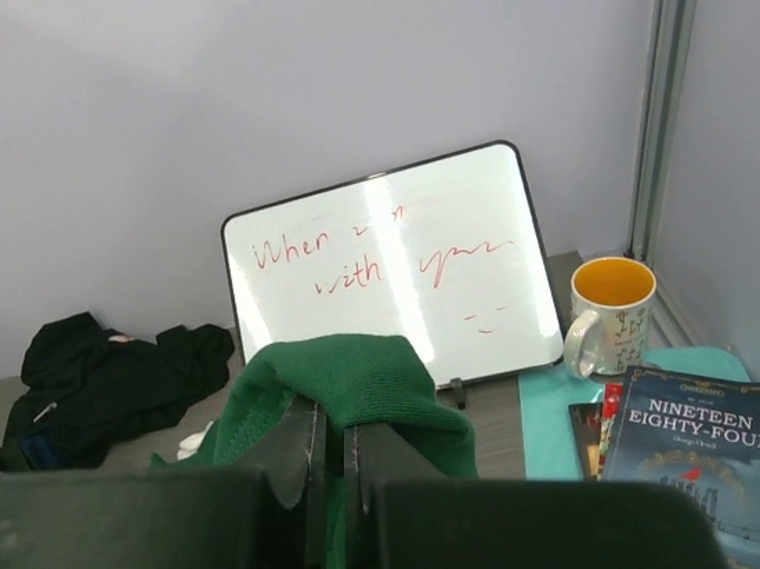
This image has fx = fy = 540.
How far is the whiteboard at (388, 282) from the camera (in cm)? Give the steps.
Physical span ≈ 41.2 cm
Edges: (236, 316), (542, 248)
Span in pixels = √((542 − 236)² + (316 − 248)²) = 313 px
Distance = focal length × physical span ÷ span in pixels = 540 × 41.2 ÷ 313 = 71.1 cm
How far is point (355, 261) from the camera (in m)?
0.720
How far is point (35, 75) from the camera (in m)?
0.629
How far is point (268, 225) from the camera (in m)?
0.750
